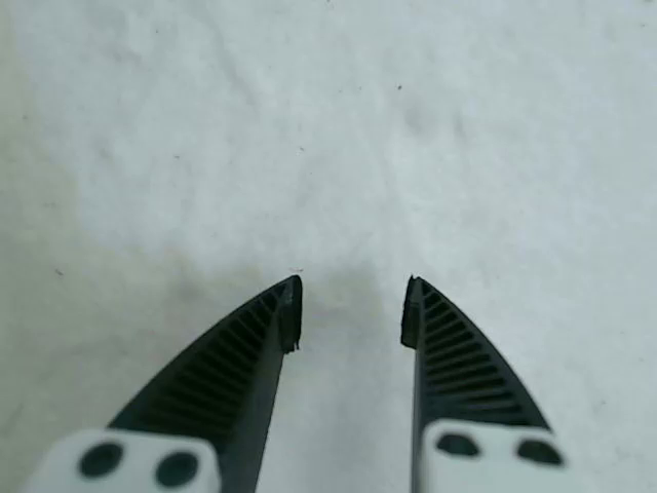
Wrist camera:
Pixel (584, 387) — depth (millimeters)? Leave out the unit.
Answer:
169
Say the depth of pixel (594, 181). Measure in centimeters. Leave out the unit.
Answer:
17.4
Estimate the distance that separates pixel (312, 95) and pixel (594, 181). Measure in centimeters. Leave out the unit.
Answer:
10.9
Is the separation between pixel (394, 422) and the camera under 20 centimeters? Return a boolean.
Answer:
true
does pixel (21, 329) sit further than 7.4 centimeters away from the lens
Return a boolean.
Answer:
true
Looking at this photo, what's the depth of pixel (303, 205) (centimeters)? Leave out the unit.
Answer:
15.5
